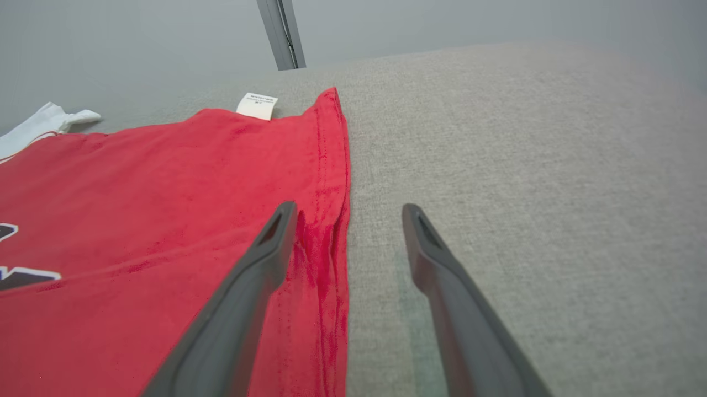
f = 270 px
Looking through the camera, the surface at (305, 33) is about fifty-five centimetres away.
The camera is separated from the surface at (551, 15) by fifty-one centimetres.
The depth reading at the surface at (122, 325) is twelve centimetres.
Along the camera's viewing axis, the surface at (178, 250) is fourteen centimetres out.
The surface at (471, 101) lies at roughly twenty-one centimetres from the camera.
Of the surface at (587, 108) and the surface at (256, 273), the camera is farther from the surface at (587, 108).
